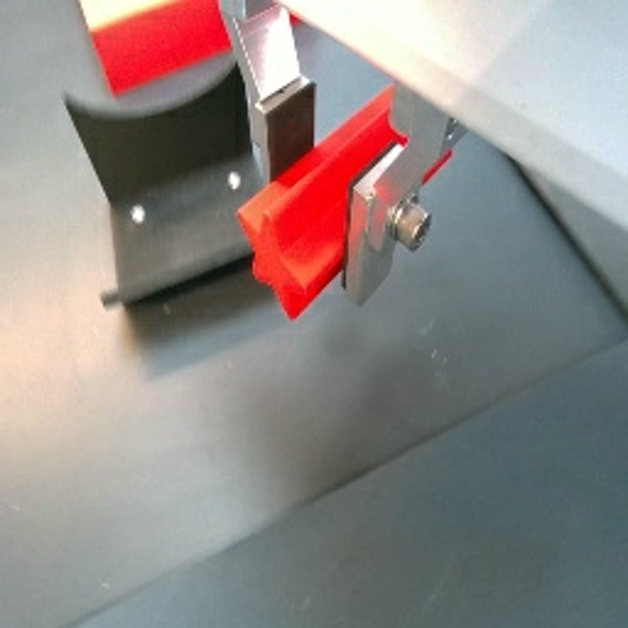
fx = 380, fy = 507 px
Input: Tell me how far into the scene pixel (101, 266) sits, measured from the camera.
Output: roughly 11.2 inches
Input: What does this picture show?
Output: A metal gripper holds a red ridged piece above a grey surface, with a dark curved-edged bracket nearby.
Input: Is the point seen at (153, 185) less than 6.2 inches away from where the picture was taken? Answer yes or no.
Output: no
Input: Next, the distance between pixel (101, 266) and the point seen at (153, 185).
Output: roughly 2.5 inches
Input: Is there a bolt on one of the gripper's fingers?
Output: Yes, there is a bolt on the finger on the right.
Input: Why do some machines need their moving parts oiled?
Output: Oil reduces friction and wear between parts that rub together.
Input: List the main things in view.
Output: Gripper fingers, red ridged piece, dark bracket, another red object, grey surface
